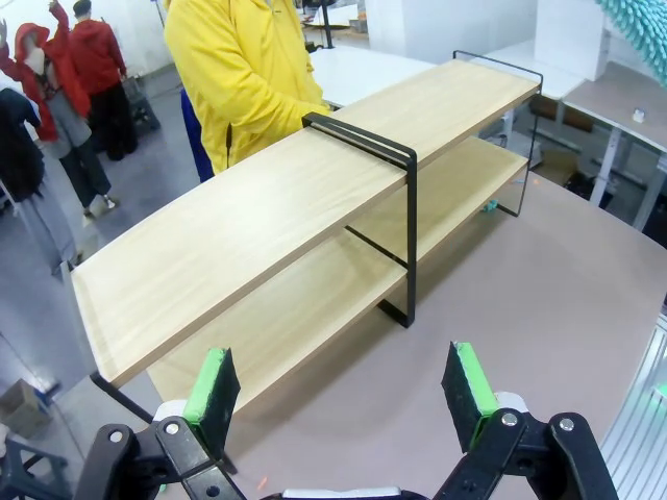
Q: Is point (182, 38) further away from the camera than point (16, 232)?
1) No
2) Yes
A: 1)
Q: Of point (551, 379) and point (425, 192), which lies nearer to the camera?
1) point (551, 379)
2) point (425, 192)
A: 1)
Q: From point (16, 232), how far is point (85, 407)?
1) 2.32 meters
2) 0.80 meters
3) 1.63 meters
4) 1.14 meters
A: 1)
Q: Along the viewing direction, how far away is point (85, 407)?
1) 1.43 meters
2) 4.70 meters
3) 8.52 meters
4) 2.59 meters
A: 1)
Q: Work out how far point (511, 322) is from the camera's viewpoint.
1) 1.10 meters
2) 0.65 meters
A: 2)
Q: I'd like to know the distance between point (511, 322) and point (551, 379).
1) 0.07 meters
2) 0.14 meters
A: 2)
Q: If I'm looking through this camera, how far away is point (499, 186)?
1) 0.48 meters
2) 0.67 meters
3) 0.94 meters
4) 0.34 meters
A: 2)
